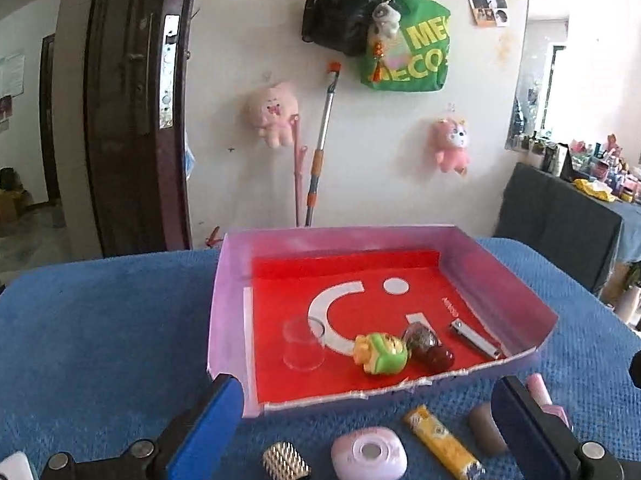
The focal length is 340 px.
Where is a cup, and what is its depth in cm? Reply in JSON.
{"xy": [303, 333], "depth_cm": 32.8}
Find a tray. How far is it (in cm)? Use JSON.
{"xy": [342, 277], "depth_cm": 42.2}
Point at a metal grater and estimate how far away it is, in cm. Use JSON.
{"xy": [285, 466], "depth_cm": 19.0}
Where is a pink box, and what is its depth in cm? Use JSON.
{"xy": [505, 306], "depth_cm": 36.5}
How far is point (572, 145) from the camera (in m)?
1.445
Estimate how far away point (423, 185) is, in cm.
139.7
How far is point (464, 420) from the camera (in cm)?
26.0
